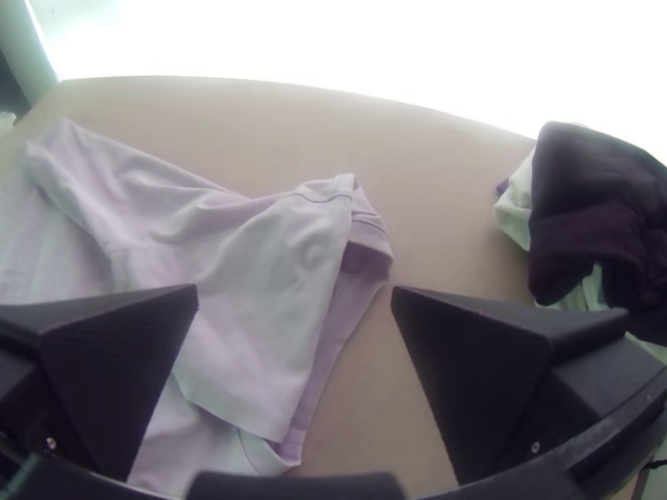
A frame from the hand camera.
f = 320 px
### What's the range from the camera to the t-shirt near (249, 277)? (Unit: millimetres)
Approx. 237 mm.

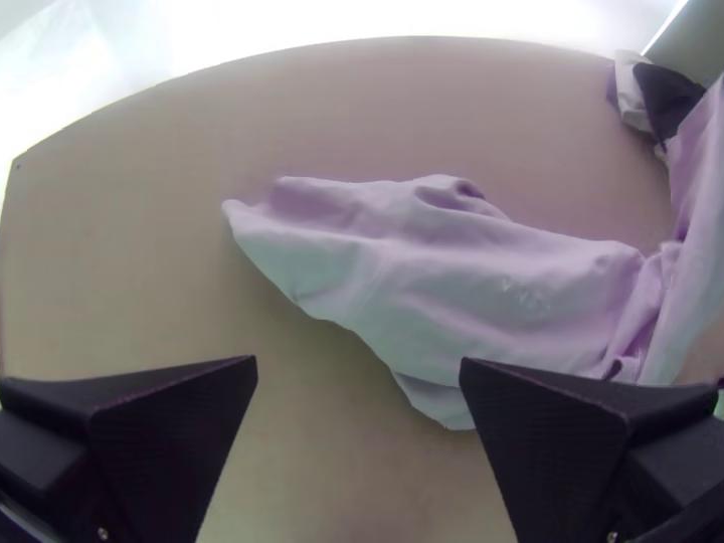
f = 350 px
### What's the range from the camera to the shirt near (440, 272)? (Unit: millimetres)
Approx. 231 mm.

